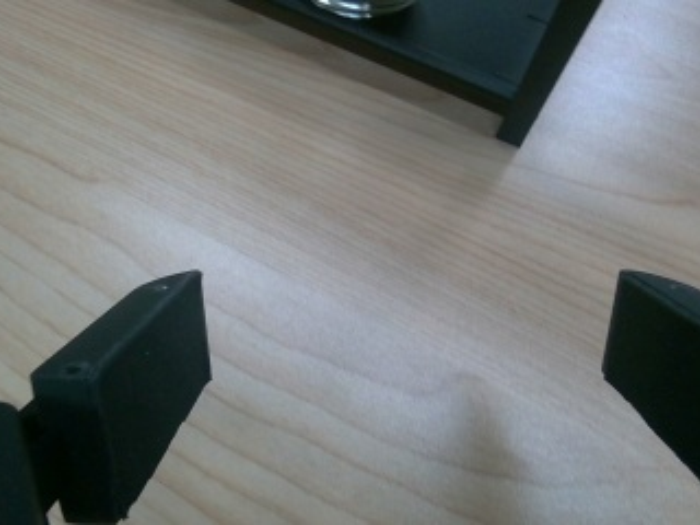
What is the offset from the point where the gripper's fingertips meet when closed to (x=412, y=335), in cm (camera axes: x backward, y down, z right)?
(-2.8, 1.5, 0.6)

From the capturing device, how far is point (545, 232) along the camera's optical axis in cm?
15.8

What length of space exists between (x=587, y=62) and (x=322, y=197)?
0.130m

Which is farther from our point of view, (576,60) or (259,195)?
(576,60)

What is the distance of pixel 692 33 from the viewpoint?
20.7cm

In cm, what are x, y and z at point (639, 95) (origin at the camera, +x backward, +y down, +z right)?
(-18.8, -6.8, 11.8)

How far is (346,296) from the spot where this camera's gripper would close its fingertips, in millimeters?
36

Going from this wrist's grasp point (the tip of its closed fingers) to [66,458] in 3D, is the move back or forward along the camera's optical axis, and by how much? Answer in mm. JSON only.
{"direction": "back", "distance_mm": 48}

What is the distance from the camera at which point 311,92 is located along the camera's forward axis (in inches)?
7.12

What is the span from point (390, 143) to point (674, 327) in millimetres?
117

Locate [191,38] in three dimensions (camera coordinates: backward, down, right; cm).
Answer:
(-19.2, -9.0, -6.3)

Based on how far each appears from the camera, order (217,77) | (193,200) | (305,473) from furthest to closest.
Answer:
(217,77)
(193,200)
(305,473)

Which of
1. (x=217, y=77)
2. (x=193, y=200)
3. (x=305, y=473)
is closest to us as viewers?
(x=305, y=473)

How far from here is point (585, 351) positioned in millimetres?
140

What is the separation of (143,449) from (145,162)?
0.117m

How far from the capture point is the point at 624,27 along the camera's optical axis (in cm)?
20.7

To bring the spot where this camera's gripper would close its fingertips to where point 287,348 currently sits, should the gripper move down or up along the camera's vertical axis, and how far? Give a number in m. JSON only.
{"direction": "down", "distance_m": 0.018}

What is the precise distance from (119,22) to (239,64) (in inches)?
2.13

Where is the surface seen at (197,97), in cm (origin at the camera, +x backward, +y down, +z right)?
(-17.8, -6.1, -5.6)

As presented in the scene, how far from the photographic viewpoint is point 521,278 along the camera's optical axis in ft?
0.491

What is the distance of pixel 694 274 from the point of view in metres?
0.153

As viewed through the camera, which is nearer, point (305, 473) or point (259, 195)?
point (305, 473)

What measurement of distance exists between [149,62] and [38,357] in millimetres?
115

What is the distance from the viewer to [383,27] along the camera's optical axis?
18.0cm

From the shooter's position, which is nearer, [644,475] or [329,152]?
[644,475]

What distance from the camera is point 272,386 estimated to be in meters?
0.133

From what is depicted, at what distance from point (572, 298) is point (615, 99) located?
94 millimetres
